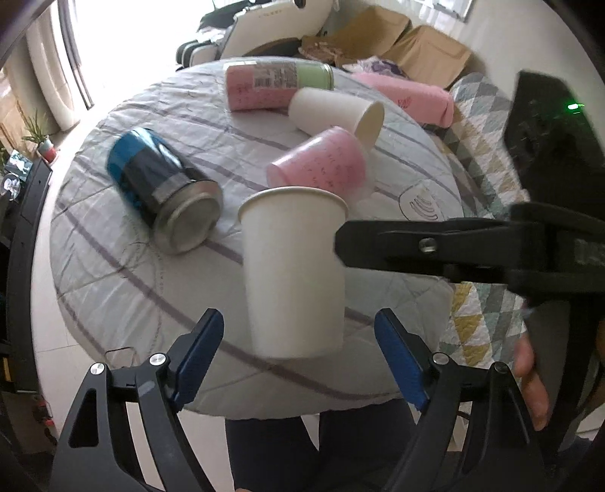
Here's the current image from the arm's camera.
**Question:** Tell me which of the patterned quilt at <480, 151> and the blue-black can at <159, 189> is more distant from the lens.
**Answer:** The more distant is the patterned quilt.

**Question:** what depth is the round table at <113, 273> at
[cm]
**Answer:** Estimated at 15.2 centimetres.

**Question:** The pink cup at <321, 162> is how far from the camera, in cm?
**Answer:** Looks like 15.5 centimetres.

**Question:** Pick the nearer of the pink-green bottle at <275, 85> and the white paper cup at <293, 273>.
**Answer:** The white paper cup is closest.

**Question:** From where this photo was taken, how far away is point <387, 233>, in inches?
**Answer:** It's roughly 2.9 inches from the lens.

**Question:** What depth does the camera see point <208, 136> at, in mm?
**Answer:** Roughly 229 millimetres.

